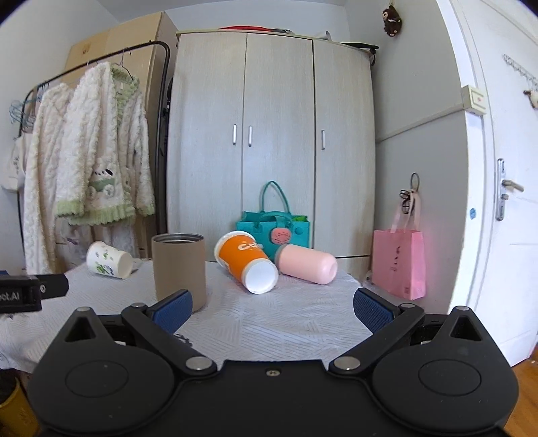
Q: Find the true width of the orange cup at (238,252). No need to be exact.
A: 7 cm
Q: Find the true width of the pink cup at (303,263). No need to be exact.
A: 6 cm
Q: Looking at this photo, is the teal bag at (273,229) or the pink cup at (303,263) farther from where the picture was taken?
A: the teal bag
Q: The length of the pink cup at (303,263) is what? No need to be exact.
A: 12 cm
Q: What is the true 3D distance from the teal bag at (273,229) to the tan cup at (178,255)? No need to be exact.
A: 69 cm
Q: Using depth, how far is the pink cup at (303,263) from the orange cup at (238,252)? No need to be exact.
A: 12 cm
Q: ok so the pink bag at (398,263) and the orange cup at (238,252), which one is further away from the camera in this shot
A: the pink bag
